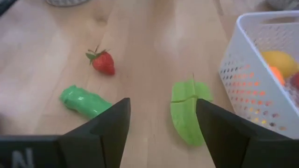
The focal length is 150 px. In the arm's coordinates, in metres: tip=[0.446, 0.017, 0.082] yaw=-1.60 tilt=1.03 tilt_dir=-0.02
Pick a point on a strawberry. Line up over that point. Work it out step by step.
Strawberry: pixel (104, 61)
Spot straight below the gripper: (157, 145)
Error right in the picture ~ -0.077 m
Error up in the picture ~ 0.107 m
Picture right, in the arm's axes = (cos(yaw), sin(yaw)) = (cos(-1.60), sin(-1.60)) = (-0.029, -1.000)
Picture up, in the arm's axes = (-sin(yaw), cos(yaw)) = (1.000, -0.029)
Move = error right * picture right + error up * picture up = -0.077 * (-0.029, -1.000) + 0.107 * (1.000, -0.029) = (0.109, 0.074) m
New position = tip + move = (0.446, 0.017) + (0.109, 0.074) = (0.555, 0.091) m
Length of the move = sqrt(0.109**2 + 0.074**2) = 0.132 m
Lined up before moving (within 0.02 m)? 0.132 >= 0.02, so no
